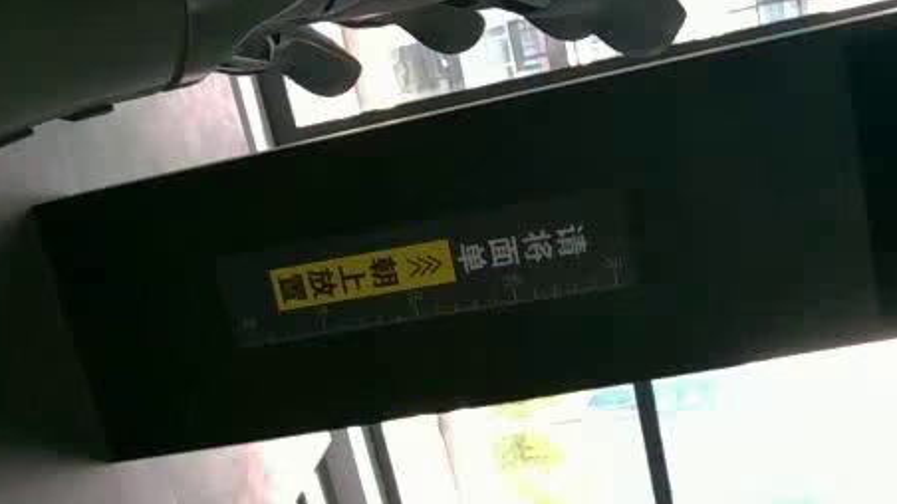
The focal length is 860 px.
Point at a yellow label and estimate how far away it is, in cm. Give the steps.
Pixel: (411, 266)
Opposite edges: (271, 291), (451, 260)
Size in pixels = √((451 − 271)² + (291 − 260)²) = 183 px
Real size ≈ 8.3 cm
Distance from the camera = focal length × real size / size in pixels = 860 × 8.3 / 183 = 39.0 cm
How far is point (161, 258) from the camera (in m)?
0.39
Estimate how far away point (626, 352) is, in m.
0.37
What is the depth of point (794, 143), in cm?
34.0
